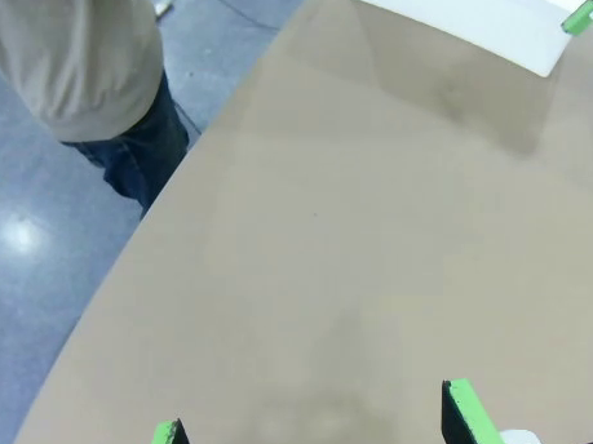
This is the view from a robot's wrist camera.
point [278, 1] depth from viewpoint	193.5 cm.
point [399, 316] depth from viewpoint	47.9 cm.
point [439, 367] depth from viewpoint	45.3 cm.
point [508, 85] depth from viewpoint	60.4 cm.
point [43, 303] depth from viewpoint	140.3 cm.
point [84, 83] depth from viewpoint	56.3 cm.
